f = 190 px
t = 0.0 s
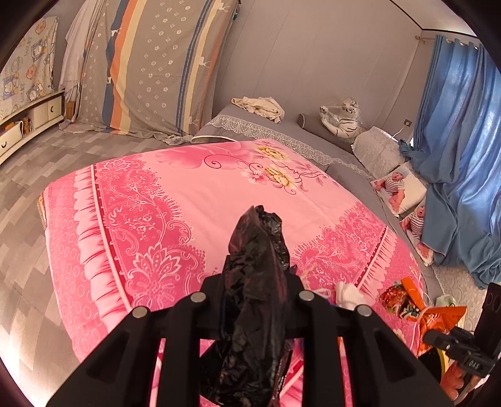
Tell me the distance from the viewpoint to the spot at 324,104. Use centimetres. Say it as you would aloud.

one hundred ninety centimetres

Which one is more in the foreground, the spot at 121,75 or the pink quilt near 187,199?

the pink quilt near 187,199

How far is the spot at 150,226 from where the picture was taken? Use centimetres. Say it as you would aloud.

twenty-five centimetres

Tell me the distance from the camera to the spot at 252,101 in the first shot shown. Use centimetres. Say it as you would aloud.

one hundred fifty-eight centimetres

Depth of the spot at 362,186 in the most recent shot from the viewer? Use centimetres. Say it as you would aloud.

one hundred fifteen centimetres

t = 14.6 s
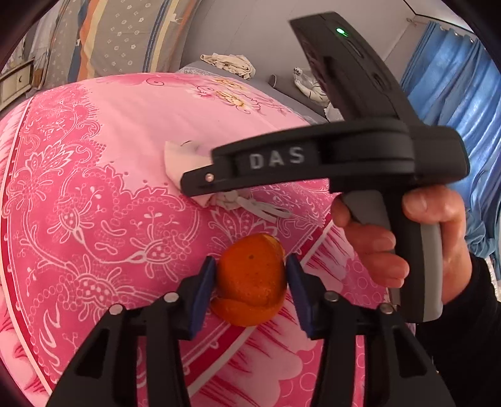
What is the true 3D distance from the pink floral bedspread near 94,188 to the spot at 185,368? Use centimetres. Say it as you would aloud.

fourteen centimetres

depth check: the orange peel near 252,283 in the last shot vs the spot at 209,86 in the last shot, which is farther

the spot at 209,86 in the last shot

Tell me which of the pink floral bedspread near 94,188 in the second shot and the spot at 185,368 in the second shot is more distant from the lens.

the pink floral bedspread near 94,188 in the second shot

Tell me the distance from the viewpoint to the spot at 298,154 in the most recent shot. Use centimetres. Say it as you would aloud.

seven centimetres

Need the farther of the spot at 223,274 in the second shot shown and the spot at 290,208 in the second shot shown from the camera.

the spot at 290,208 in the second shot shown

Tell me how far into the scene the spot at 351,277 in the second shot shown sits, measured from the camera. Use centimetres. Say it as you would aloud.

eighteen centimetres

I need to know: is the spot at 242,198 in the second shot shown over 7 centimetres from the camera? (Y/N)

Y

